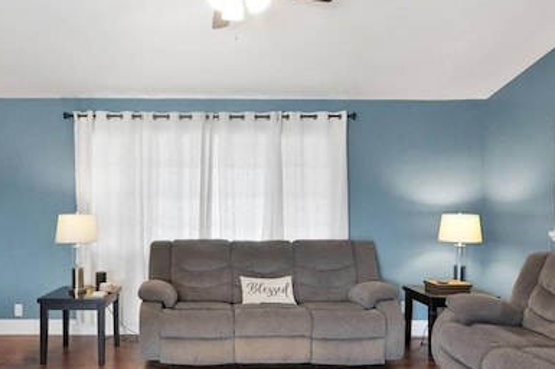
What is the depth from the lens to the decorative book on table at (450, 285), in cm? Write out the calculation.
Opposite edges: (424, 286), (472, 286)
Actual span across the line of sight ≈ 40.1 cm
Span in the image = 472 - 424 = 48 px
Focal length ≈ 500 px
Depth = focal length × actual span / span in the image = 500 × 40.1 / 48 = 417.7 cm
